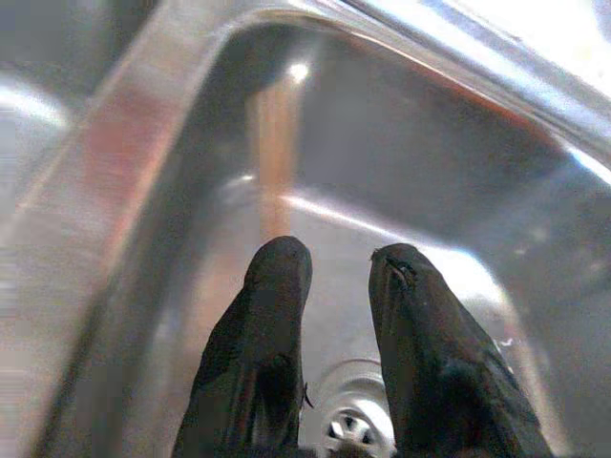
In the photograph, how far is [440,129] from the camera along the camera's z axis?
274mm

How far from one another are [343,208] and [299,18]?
153 mm

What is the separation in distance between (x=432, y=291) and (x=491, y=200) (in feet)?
0.925

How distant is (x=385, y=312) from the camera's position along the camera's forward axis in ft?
0.276

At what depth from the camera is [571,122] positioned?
1.036 ft

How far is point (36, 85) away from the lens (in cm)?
26.8

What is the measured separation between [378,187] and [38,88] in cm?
26.2

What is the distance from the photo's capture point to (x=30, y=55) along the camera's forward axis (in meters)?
0.252

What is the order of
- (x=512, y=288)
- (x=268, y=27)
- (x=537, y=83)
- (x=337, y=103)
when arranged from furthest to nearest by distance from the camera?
(x=512, y=288), (x=537, y=83), (x=337, y=103), (x=268, y=27)

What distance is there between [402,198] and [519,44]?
158mm

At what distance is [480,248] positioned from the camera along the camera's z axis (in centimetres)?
36.2

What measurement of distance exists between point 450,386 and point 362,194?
0.264 meters

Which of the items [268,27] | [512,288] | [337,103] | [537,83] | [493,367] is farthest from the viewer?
[512,288]

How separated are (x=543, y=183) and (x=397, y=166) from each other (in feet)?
0.389

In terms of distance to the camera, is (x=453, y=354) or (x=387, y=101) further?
(x=387, y=101)

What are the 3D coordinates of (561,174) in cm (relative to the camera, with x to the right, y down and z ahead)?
(19.5, -4.5, 29.6)

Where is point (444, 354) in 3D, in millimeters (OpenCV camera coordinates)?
(21, 20, 61)

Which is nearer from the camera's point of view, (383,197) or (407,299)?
(407,299)

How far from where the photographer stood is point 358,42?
23.0 centimetres

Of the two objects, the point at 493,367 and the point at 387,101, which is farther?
the point at 387,101

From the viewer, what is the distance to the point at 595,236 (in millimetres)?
310

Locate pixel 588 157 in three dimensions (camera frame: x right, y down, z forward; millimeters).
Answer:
(210, -56, 288)

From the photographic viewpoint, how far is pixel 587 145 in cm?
29.4
